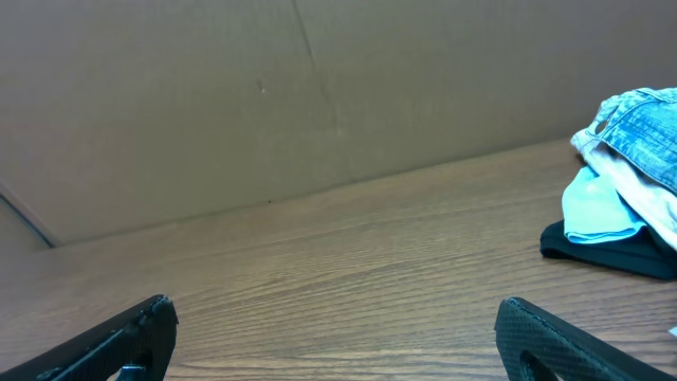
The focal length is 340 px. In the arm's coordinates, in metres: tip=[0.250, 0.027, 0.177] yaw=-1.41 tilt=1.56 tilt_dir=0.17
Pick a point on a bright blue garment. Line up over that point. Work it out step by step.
Bright blue garment: pixel (600, 218)
Going straight down, the gripper lands: below the picture
Error right in the picture ≈ 0.208 m
Error up in the picture ≈ 0.209 m
Picture right, in the arm's axes = (cos(yaw), sin(yaw)) = (cos(-1.41), sin(-1.41)) = (0.160, -0.987)
Picture up, in the arm's axes = (-sin(yaw), cos(yaw)) = (0.987, 0.160)
Move = error right × picture right + error up × picture up = 0.208 × (0.160, -0.987) + 0.209 × (0.987, 0.160) = (0.240, -0.172) m
Target = tip + move = (0.250, 0.027) + (0.240, -0.172) = (0.490, -0.145) m
Length of the move = √(0.240² + (-0.172)²) = 0.295 m
Lined up to begin with (within 0.02 m)? 0.295 ≥ 0.02, so no
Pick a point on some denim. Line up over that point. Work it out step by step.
Denim: pixel (638, 112)
Going straight down, the gripper lands: below the picture
Error right in the picture ≈ 0.294 m
Error up in the picture ≈ 0.285 m
Picture right, in the arm's axes = (cos(yaw), sin(yaw)) = (cos(-1.41), sin(-1.41)) = (0.160, -0.987)
Picture up, in the arm's axes = (-sin(yaw), cos(yaw)) = (0.987, 0.160)
Move = error right × picture right + error up × picture up = 0.294 × (0.160, -0.987) + 0.285 × (0.987, 0.160) = (0.328, -0.245) m
Target = tip + move = (0.250, 0.027) + (0.328, -0.245) = (0.578, -0.218) m
Length of the move = √(0.328² + (-0.245)²) = 0.409 m
Lined up to begin with (within 0.02 m)? 0.409 ≥ 0.02, so no
